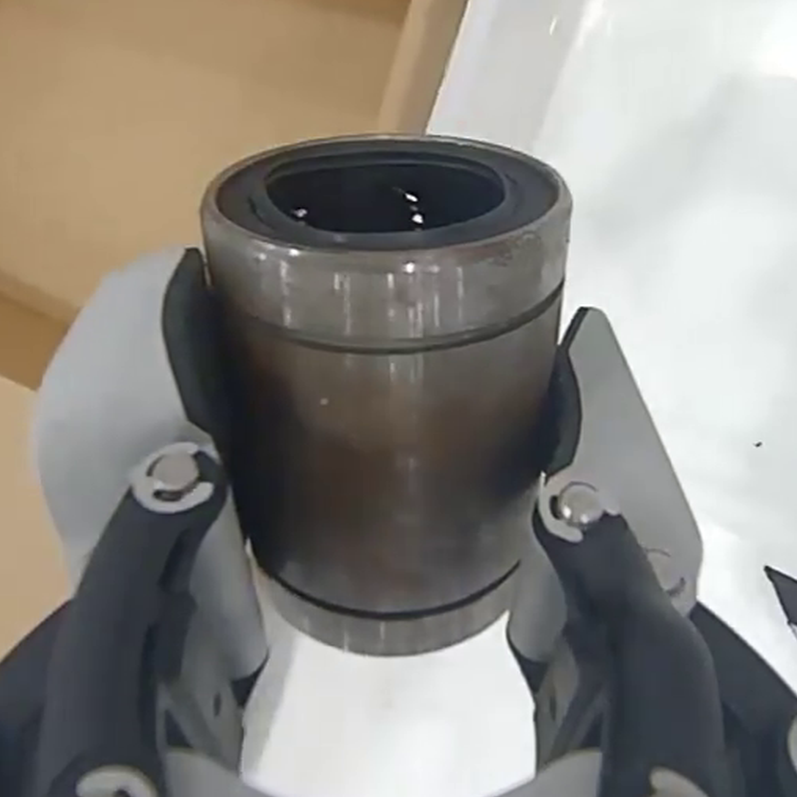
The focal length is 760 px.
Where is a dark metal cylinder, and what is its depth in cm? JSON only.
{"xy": [382, 373], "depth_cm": 9.2}
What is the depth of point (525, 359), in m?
0.101
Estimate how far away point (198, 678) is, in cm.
8.2
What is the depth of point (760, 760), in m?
0.071
